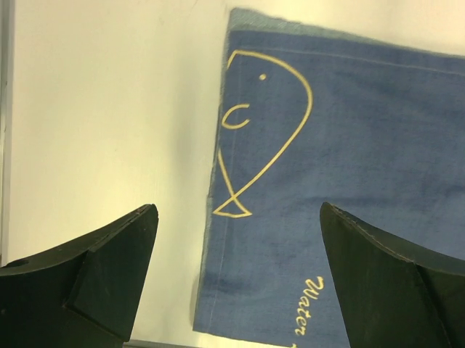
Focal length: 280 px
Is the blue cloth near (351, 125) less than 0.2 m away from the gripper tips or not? no
